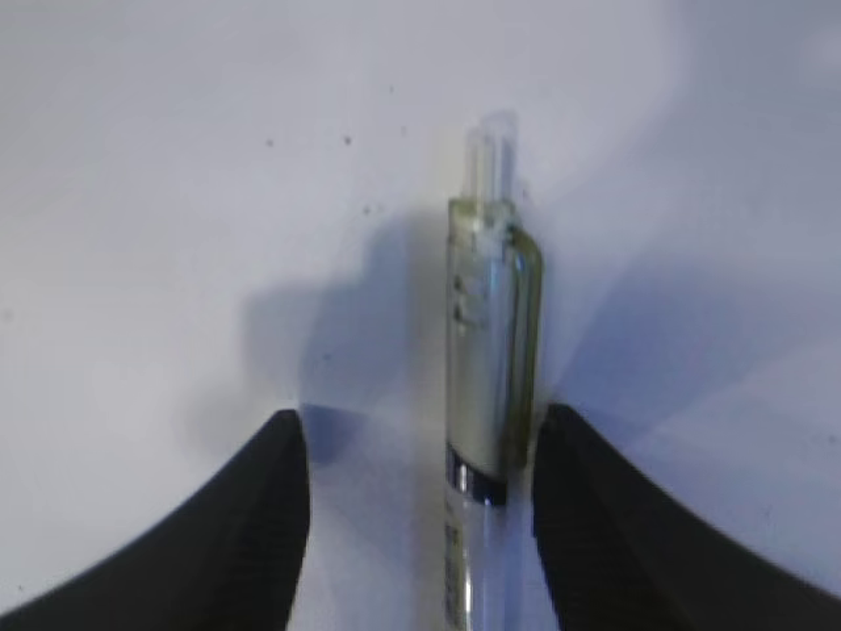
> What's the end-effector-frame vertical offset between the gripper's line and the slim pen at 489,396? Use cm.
up: 1
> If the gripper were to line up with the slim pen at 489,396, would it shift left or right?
right
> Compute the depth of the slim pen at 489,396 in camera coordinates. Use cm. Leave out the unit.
11
